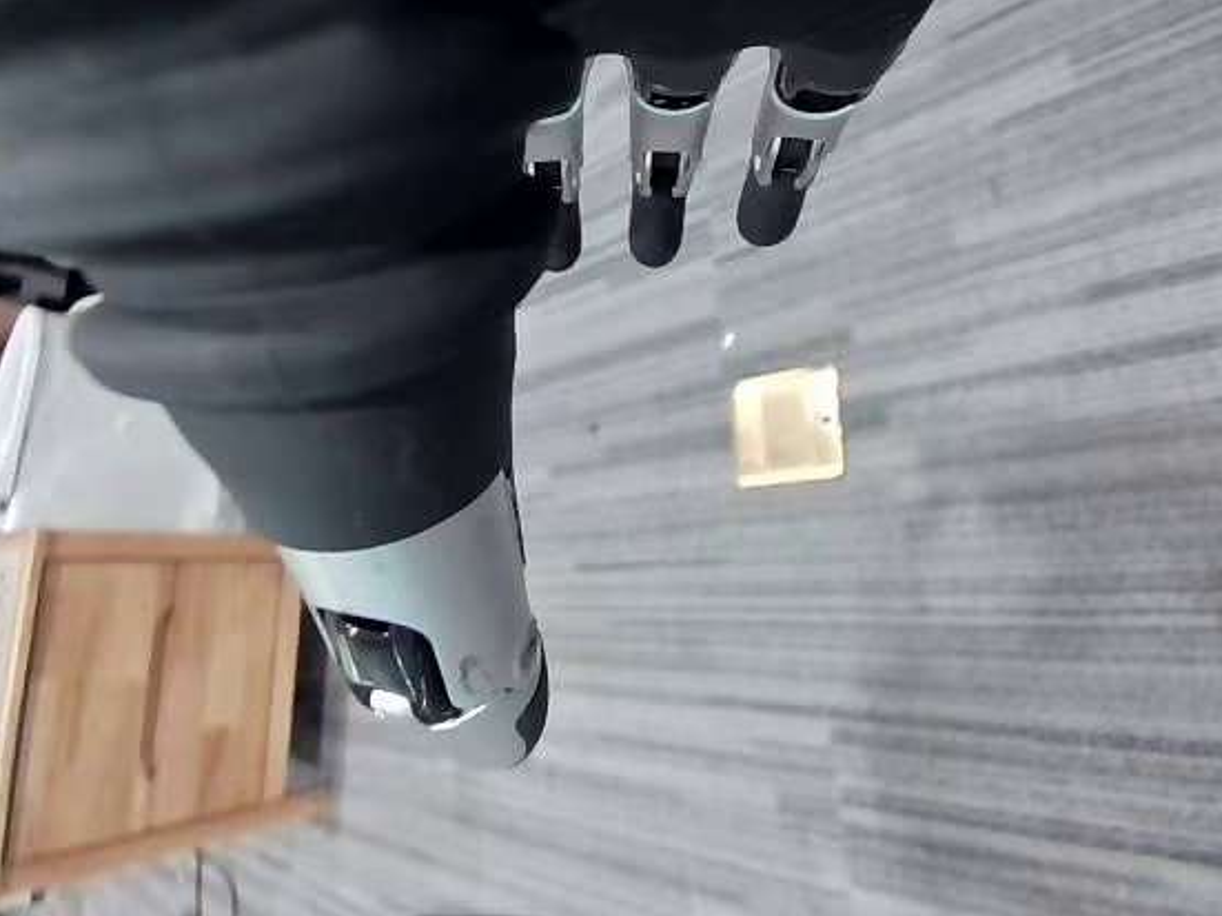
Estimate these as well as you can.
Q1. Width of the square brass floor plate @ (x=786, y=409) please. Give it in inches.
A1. 4.4 in, roughly.

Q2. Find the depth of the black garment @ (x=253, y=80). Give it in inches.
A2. 1.7 in from the camera.

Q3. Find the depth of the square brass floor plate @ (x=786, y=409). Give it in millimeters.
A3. Close to 725 mm.

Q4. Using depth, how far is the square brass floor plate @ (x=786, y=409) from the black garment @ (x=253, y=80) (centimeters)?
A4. Best guess: 72.4 cm.

